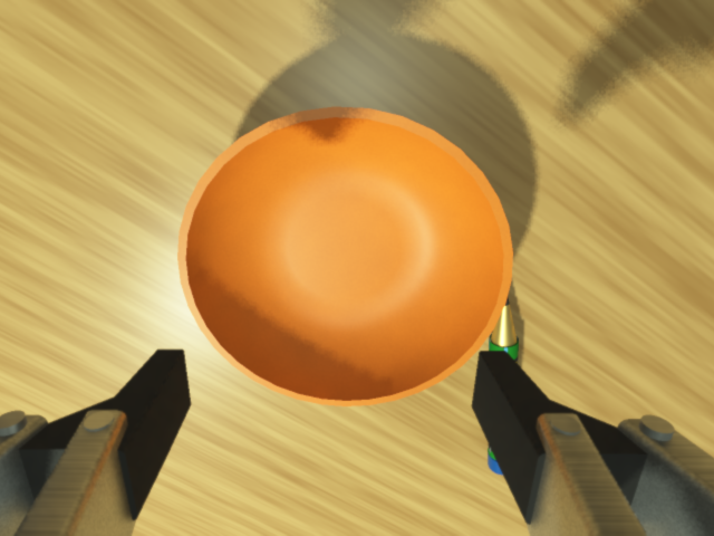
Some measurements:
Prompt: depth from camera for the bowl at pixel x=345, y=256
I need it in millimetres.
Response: approximately 179 millimetres

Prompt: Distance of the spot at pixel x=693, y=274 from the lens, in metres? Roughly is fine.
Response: approximately 0.19 metres

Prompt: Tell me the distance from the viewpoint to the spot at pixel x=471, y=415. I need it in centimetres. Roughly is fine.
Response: approximately 22 centimetres

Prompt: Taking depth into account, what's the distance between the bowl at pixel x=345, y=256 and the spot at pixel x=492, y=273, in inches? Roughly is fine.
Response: approximately 2 inches

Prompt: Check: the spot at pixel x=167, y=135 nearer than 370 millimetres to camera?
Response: yes

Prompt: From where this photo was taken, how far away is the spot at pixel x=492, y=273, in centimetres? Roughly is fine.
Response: approximately 16 centimetres

